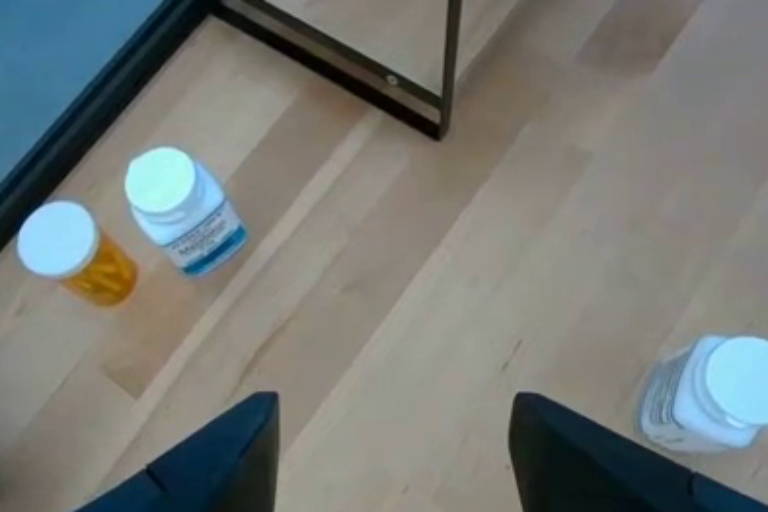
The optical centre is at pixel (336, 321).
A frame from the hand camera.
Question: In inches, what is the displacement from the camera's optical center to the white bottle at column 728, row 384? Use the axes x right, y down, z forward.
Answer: (6.7, 1.1, 10.7)

